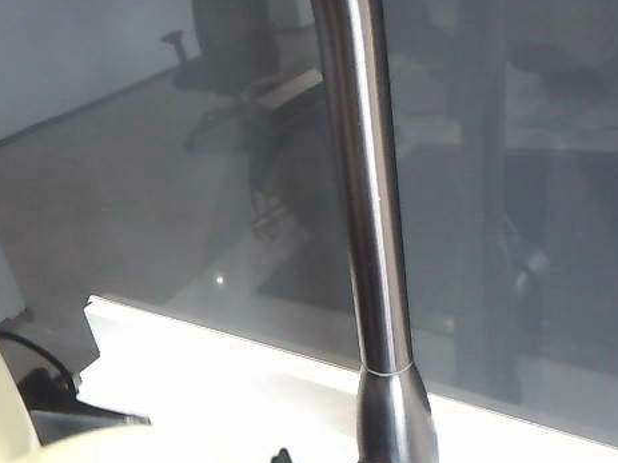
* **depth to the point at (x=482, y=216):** 305 mm
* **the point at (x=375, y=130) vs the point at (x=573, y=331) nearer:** the point at (x=375, y=130)
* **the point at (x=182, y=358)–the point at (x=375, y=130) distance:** 337 mm
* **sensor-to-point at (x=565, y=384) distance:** 327 mm
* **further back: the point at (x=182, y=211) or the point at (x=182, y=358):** the point at (x=182, y=358)
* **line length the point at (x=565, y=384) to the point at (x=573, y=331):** 37 mm
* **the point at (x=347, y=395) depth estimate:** 413 mm
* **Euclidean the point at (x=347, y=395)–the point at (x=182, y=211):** 171 mm
